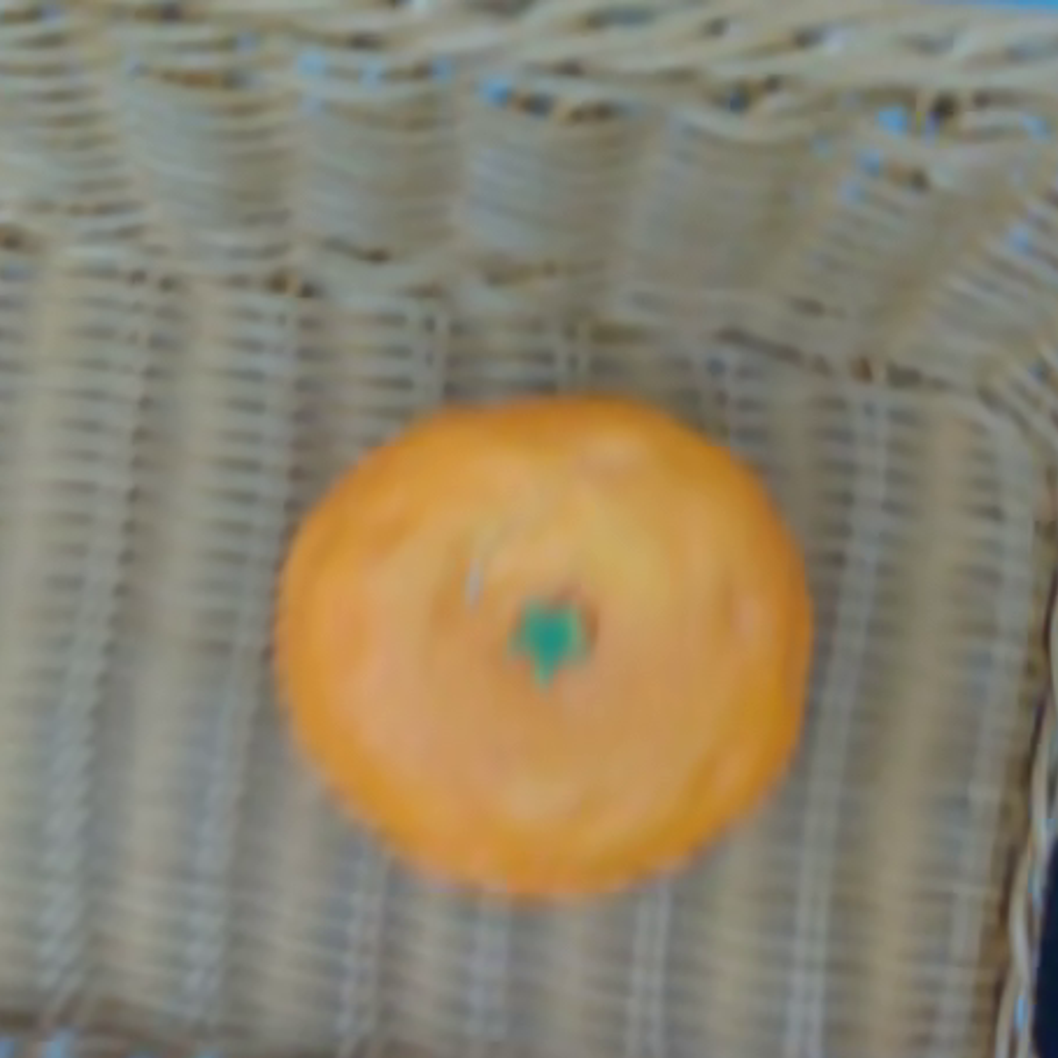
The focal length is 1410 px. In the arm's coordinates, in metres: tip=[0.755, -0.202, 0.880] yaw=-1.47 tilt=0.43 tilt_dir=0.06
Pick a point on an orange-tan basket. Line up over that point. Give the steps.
Orange-tan basket: pixel (63, 284)
Where the gripper would land: (425, 796)
Gap right in the image ~ -0.059 m
Gap up in the image ~ 0.079 m
Image right, in the arm's axes = (cos(yaw), sin(yaw)) = (cos(-1.47), sin(-1.47)) = (0.101, -0.995)
Image up, in the arm's axes = (-sin(yaw), cos(yaw)) = (0.995, 0.101)
Move = gap right * image right + gap up * image up = -0.059 * (0.101, -0.995) + 0.079 * (0.995, 0.101) = (0.073, 0.067) m
Target = tip + move = (0.755, -0.202) + (0.073, 0.067) = (0.828, -0.135) m
Distance to move = sqrt(0.073**2 + 0.067**2) = 0.099 m
Lined up before moving (within 0.02 m)? 0.099 >= 0.02, so no
